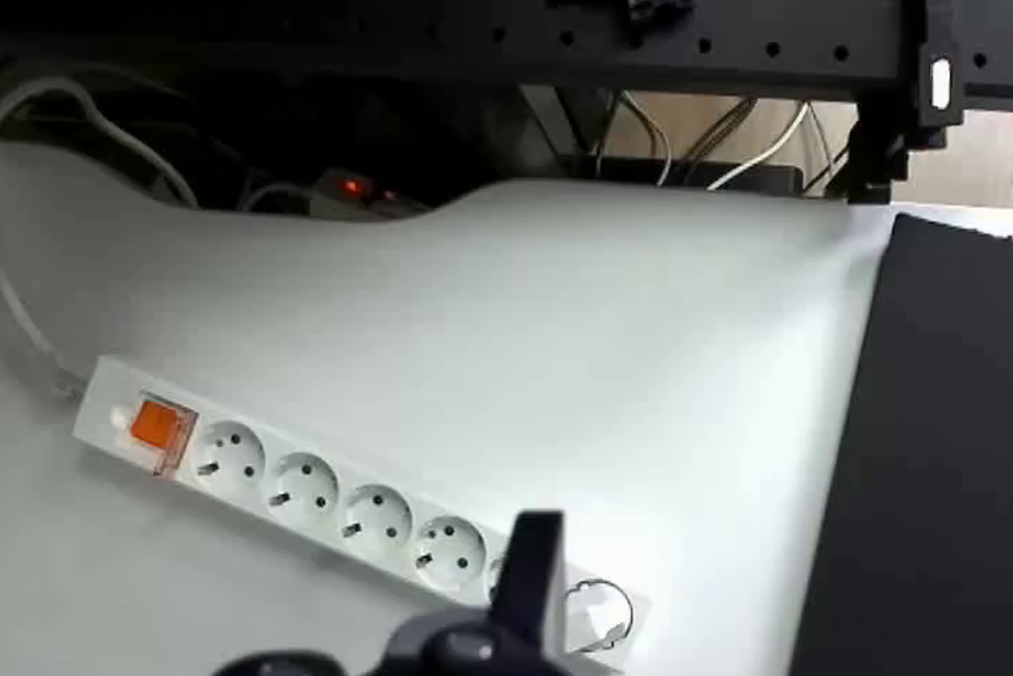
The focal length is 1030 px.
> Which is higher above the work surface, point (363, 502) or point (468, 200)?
Point (363, 502)
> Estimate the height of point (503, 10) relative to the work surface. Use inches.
3.8 inches
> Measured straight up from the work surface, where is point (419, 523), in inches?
1.3 inches
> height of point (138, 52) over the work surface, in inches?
3.2 inches
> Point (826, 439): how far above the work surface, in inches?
0.0 inches
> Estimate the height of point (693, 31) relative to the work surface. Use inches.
3.9 inches
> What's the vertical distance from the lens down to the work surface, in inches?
23.0 inches
